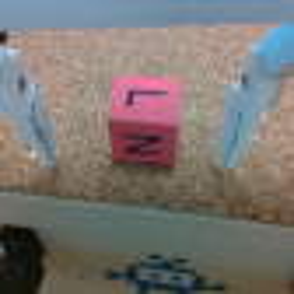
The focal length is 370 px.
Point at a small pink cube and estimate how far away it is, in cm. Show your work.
Location: (145, 120)
Edge pixels: (140, 158), (146, 78)
Apparent size = sqrt((146 - 140)^2 + (158 - 78)^2) = 80 px
Actual size ≈ 4.3 cm
Distance from the camera = focal length * actual size / apparent size = 370 * 4.3 / 80 = 19.9 cm
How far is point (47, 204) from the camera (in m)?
0.207
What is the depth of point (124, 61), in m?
0.264
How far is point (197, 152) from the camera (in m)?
0.215
